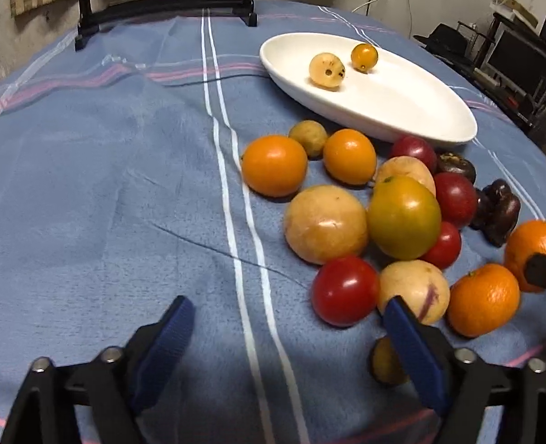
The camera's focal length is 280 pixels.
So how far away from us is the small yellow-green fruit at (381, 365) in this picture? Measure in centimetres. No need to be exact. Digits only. 10
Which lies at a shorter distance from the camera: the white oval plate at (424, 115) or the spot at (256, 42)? white oval plate at (424, 115)
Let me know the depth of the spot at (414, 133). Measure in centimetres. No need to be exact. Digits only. 18
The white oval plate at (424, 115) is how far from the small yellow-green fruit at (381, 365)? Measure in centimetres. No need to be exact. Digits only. 28
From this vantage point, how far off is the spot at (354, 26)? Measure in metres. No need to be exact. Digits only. 0.48
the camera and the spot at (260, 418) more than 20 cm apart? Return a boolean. false
